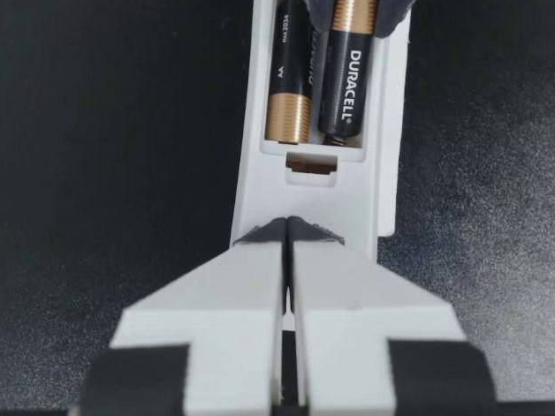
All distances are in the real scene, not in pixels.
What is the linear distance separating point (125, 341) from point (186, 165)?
0.145 m

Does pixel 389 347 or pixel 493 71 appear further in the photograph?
pixel 493 71

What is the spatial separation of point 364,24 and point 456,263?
0.089 meters

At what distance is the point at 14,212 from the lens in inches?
8.06

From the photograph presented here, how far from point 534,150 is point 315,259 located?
0.470ft

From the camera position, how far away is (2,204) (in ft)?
0.673

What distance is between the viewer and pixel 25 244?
0.204 meters

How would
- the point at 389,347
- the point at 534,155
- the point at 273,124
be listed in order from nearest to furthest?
1. the point at 389,347
2. the point at 273,124
3. the point at 534,155

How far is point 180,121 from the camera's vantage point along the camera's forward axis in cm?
20.5

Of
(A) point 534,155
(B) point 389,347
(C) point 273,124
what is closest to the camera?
(B) point 389,347

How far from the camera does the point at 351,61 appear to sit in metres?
0.163

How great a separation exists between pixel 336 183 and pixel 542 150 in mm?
87

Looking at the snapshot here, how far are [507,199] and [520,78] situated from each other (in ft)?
0.149

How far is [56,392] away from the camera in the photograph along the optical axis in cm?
19.9

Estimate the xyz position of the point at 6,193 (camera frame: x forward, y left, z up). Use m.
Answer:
(0.205, 0.097, 0.005)

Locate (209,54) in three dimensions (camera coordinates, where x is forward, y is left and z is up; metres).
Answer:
(0.207, 0.025, 0.056)

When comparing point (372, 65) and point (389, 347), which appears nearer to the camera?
point (389, 347)

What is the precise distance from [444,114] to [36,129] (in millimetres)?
148

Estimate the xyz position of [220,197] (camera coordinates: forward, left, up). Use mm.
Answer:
(202, 20, 4)

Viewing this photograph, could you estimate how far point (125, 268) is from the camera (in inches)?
7.92

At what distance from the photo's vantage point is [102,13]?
0.209 m

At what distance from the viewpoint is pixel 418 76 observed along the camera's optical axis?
0.205 metres

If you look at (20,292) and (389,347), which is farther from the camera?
(20,292)
